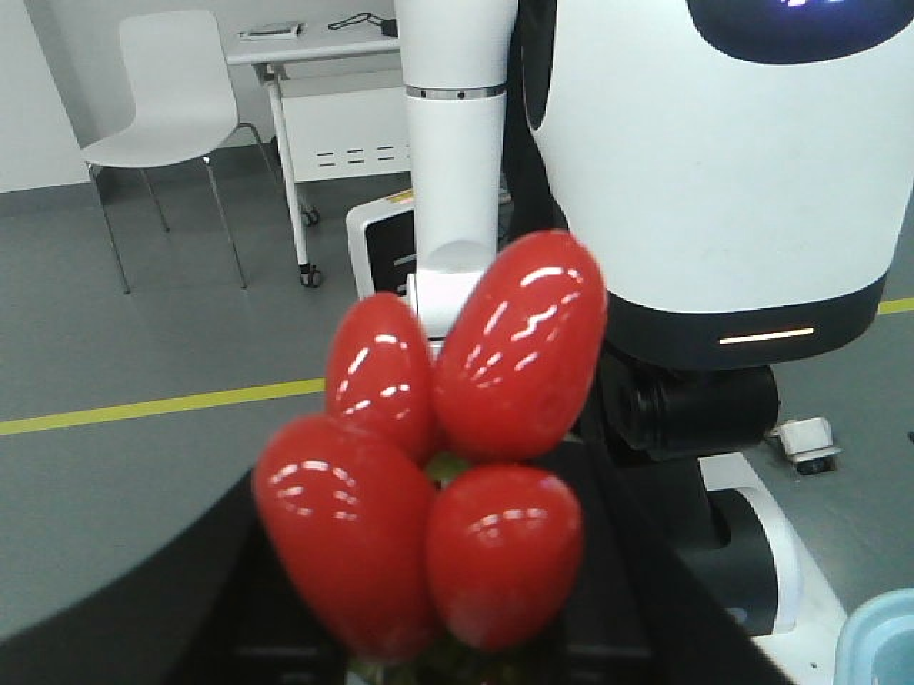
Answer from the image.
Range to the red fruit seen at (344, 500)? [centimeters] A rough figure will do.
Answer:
Somewhere near 8 cm.
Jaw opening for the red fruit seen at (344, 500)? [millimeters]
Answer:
Just about 18 mm.
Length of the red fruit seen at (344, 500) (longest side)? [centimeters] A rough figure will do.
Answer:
That's around 3 cm.
